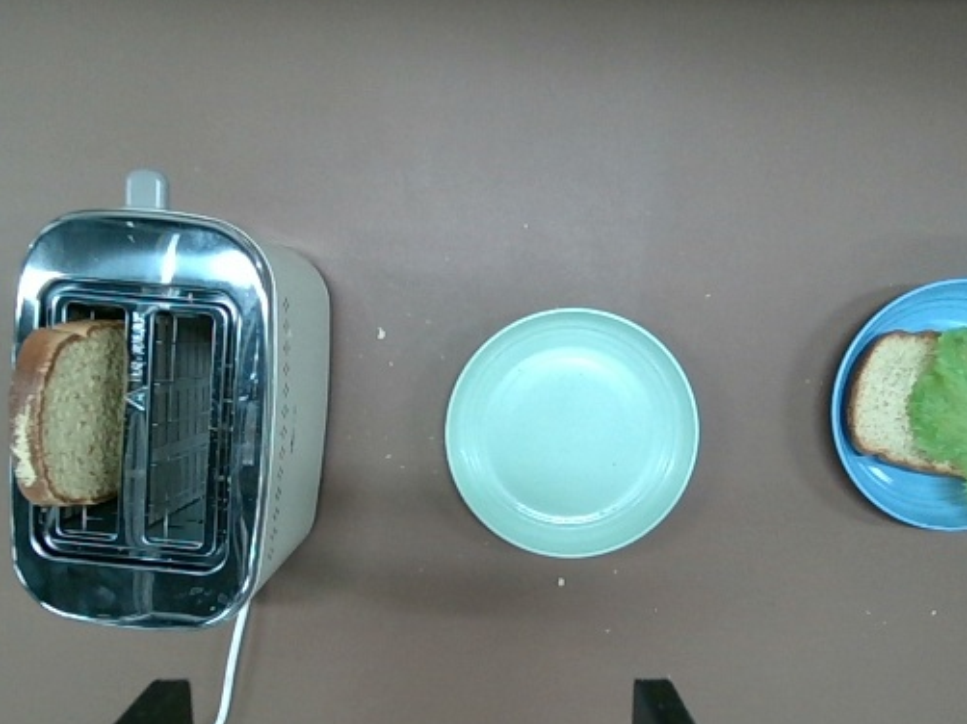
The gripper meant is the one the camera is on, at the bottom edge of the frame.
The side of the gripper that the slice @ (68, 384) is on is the left.
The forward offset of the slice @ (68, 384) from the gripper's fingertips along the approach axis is 24.7cm.
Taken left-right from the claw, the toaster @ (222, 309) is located 12.7cm left.
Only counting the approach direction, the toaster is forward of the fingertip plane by 26.9cm.
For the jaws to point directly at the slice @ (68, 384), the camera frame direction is up.
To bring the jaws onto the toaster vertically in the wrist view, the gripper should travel 9.8cm up.
